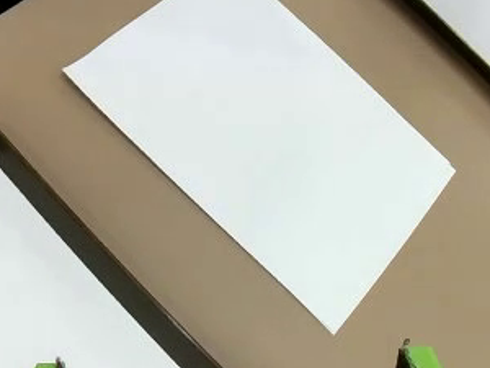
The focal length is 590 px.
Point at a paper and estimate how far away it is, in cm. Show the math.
Position in the image: (226, 90)
Endpoints: (146, 13), (396, 253)
Apparent span = √((396 - 146)² + (253 - 13)²) = 347 px
Real span ≈ 30.0 cm
Depth = focal length · real span / apparent span = 590 · 30.0 / 347 = 51.0 cm
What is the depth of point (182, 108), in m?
0.480
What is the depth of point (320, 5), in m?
0.566
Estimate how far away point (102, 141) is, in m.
0.452
